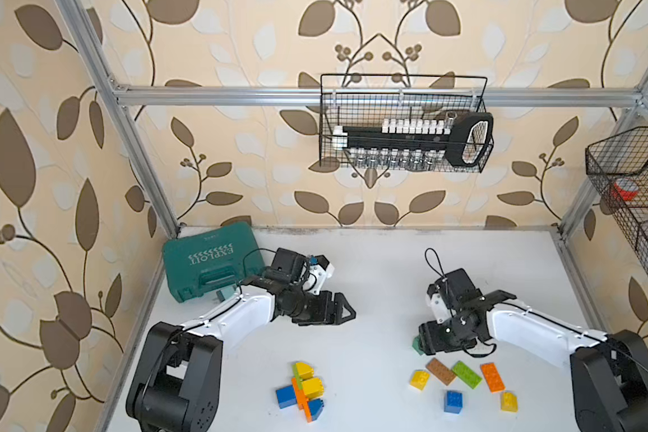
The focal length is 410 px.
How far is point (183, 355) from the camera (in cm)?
53.0
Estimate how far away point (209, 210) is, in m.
1.212
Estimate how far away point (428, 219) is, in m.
1.235
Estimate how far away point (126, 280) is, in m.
1.016
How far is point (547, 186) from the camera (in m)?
1.142
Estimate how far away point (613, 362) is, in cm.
53.1
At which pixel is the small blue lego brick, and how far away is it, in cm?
(286, 396), 88.7 cm
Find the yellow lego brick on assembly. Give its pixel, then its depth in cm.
(313, 387), 89.6 cm
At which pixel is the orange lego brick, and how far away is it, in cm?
(303, 401), 87.4 cm
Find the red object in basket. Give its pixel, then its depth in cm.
(623, 188), 88.8 cm
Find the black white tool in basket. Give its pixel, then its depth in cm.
(403, 142), 86.1 cm
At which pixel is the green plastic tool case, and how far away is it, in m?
(198, 265), 1.089 m
